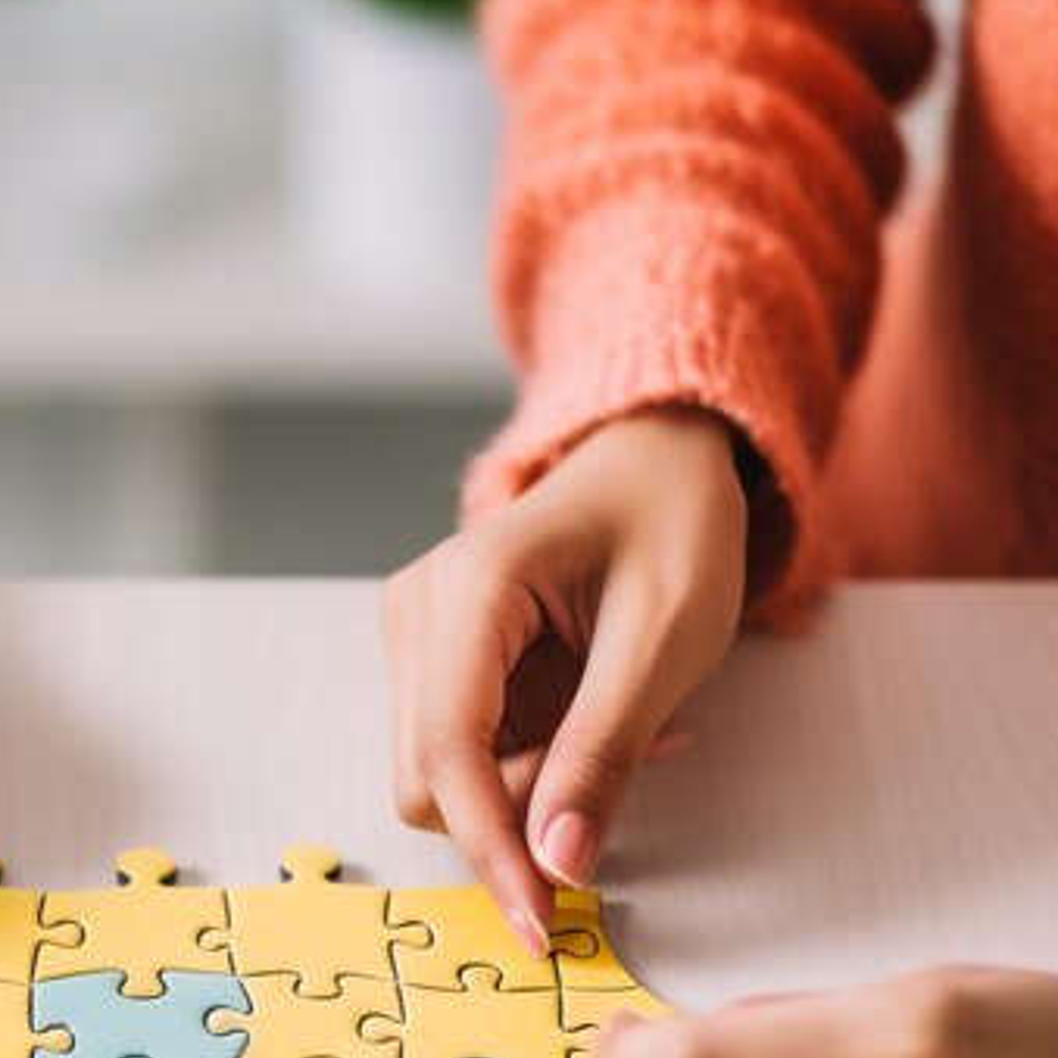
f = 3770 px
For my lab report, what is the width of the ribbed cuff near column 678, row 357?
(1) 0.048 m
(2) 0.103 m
2
